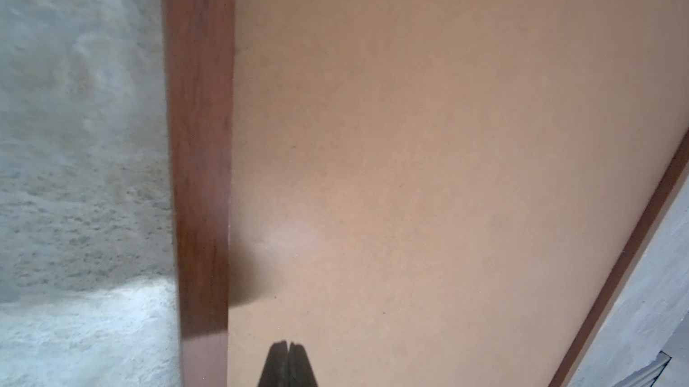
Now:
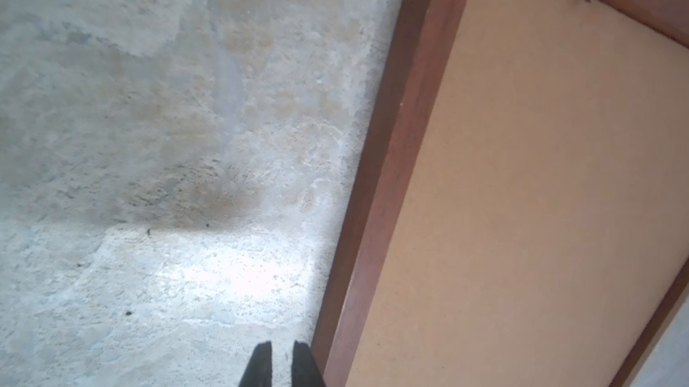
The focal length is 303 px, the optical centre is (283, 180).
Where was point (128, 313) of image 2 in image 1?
out of view
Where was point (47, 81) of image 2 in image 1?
out of view
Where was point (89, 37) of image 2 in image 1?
out of view
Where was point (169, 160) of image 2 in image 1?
out of view
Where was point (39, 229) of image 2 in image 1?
out of view
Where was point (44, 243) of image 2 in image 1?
out of view
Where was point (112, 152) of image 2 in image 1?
out of view
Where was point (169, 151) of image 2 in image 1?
out of view
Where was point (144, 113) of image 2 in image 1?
out of view
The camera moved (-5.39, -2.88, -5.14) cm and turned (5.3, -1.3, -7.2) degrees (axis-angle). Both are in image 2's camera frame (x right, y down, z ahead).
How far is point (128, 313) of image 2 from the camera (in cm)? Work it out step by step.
In image 1: out of view, so can't triangulate
Depth ≈ 11.8 cm
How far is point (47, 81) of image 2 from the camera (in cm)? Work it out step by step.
In image 1: out of view, so can't triangulate
Depth ≈ 8.8 cm
